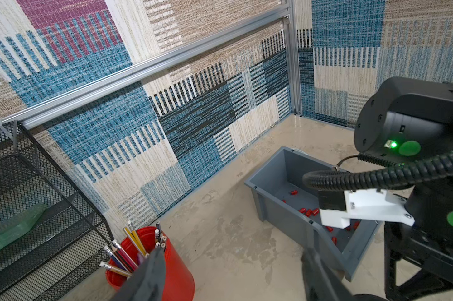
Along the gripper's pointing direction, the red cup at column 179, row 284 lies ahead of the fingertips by 16.9 cm.
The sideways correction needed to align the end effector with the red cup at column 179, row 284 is 10.2 cm to the left.
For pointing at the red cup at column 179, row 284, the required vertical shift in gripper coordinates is down.
